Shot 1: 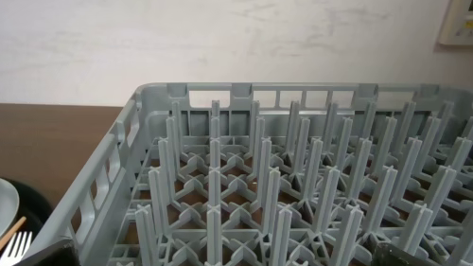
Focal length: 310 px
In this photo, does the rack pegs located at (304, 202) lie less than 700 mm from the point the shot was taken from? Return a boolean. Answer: True
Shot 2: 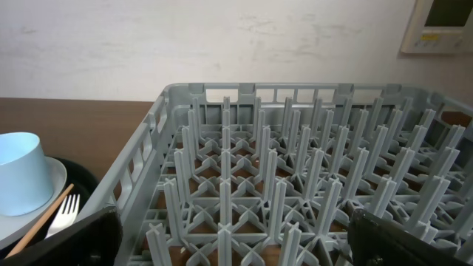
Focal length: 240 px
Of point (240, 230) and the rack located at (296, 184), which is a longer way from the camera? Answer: rack located at (296, 184)
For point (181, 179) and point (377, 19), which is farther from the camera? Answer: point (377, 19)
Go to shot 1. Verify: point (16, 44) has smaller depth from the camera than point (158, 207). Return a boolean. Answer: False
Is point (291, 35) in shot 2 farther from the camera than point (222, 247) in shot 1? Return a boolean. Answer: True
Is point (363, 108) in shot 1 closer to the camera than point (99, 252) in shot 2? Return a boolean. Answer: False
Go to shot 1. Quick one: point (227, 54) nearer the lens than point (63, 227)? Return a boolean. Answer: False
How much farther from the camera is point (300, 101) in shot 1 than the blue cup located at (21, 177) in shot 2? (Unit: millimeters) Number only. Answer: 231
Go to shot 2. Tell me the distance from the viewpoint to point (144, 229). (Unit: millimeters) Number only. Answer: 266
